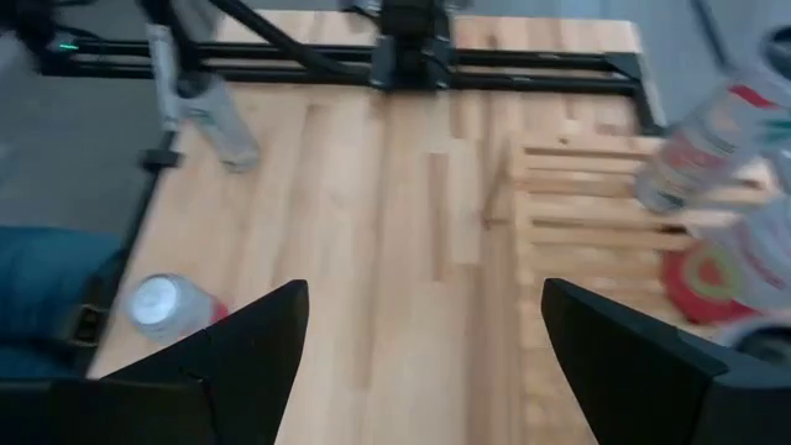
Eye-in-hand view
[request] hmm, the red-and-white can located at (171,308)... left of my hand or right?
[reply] Left.
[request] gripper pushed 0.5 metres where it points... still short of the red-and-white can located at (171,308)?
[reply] No.
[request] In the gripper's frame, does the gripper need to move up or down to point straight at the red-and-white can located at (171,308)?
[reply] Down.
